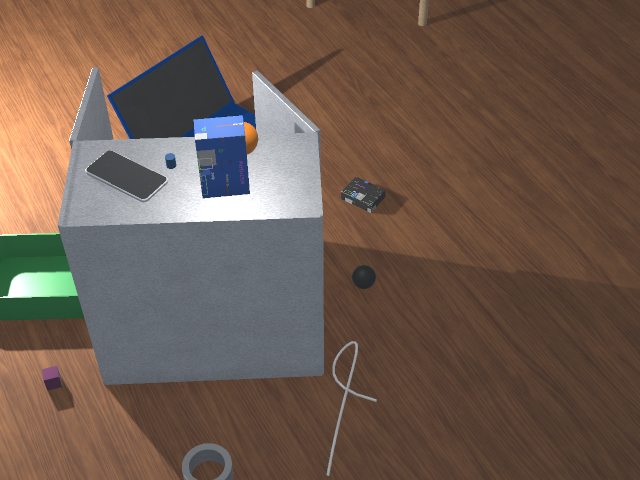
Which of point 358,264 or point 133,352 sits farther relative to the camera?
point 358,264

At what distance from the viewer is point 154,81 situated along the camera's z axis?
2764 mm

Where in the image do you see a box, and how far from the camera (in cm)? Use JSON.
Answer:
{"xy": [363, 194], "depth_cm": 265.8}

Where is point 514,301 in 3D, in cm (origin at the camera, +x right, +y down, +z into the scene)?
(47.8, 15.1, 244.0)

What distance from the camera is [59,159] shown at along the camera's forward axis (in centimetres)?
280.2

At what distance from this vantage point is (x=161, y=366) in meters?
2.238

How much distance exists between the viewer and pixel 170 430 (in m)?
2.197

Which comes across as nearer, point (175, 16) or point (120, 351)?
point (120, 351)

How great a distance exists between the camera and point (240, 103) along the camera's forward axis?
2.965 meters

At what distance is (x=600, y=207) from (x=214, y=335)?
113.8cm

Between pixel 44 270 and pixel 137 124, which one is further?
pixel 137 124

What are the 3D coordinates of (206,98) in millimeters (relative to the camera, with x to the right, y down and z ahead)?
(-330, -411, 2881)

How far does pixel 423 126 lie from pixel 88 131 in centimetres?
108.9

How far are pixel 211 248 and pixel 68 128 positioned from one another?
1.122m

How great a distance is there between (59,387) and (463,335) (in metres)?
0.951

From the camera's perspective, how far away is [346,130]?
9.443 feet

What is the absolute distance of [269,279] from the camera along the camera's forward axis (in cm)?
203.5

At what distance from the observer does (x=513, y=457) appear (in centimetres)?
214.5
